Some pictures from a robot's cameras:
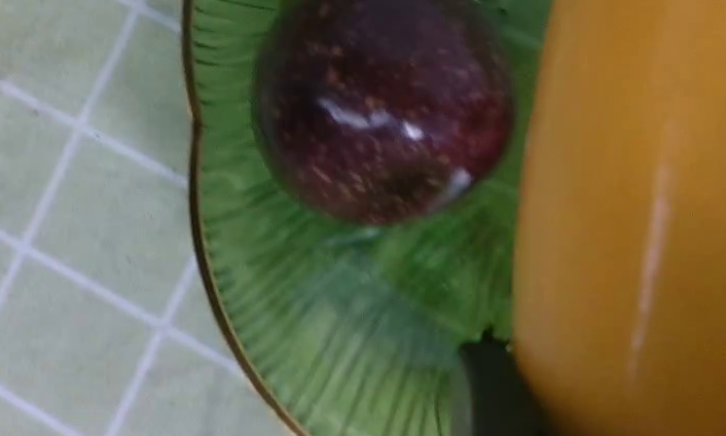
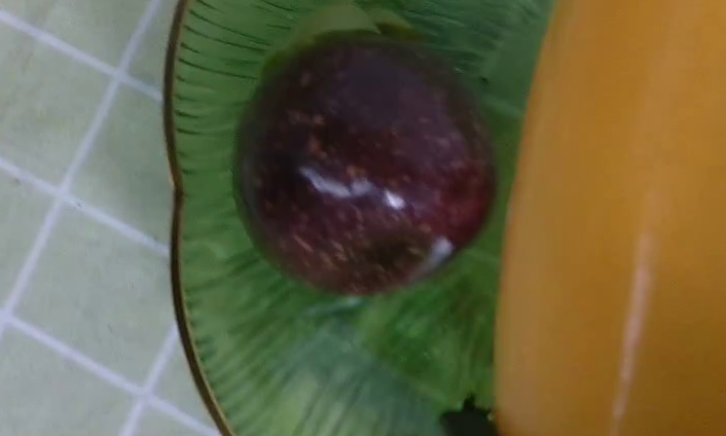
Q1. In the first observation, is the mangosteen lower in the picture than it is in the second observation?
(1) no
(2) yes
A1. (1) no

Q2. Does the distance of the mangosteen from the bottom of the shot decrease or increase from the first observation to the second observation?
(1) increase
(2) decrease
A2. (2) decrease

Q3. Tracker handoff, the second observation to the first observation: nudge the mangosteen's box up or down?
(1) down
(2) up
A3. (2) up

